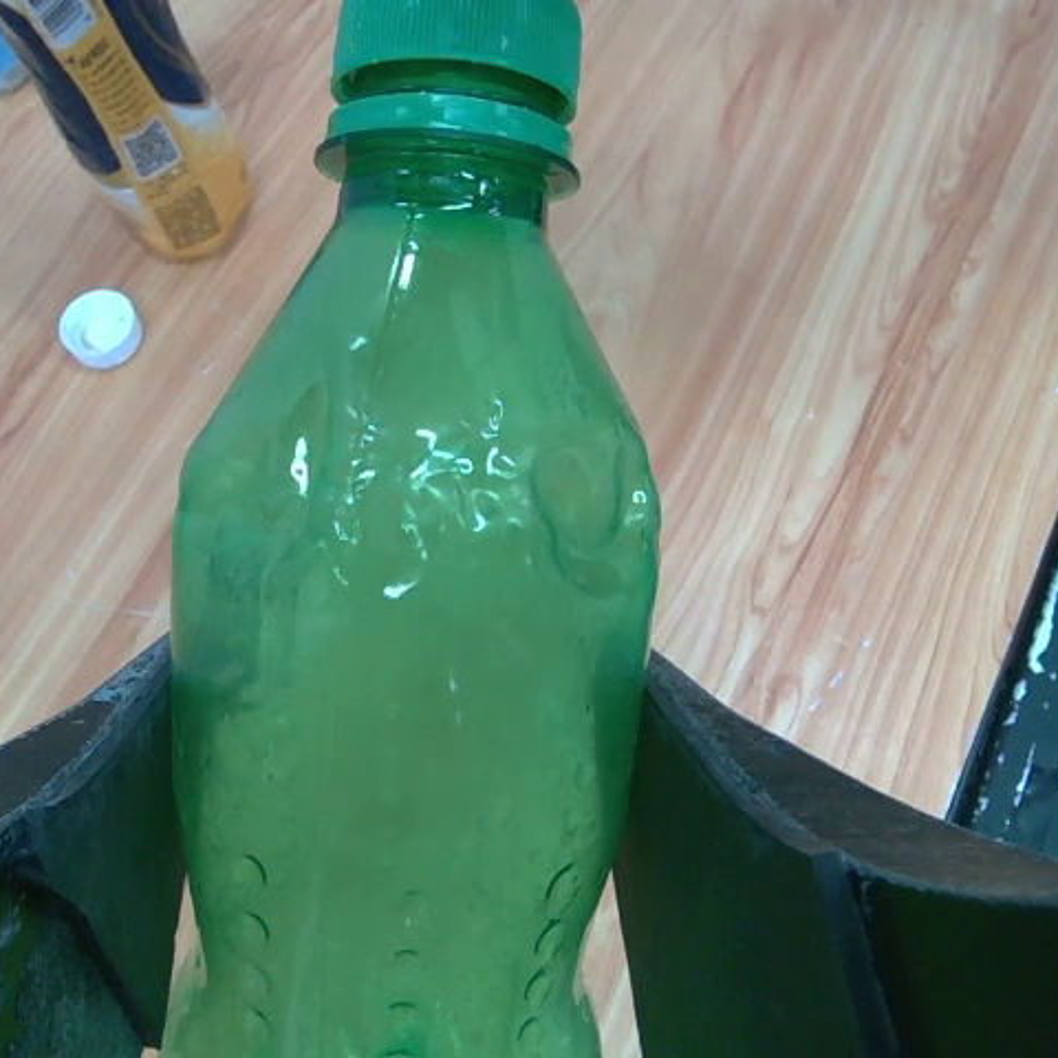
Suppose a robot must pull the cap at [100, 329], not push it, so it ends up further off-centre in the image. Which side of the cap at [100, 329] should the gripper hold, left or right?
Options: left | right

left

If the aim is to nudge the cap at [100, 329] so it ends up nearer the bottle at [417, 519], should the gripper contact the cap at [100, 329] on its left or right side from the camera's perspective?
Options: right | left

left

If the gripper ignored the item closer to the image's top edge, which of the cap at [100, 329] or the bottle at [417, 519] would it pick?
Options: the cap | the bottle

the bottle

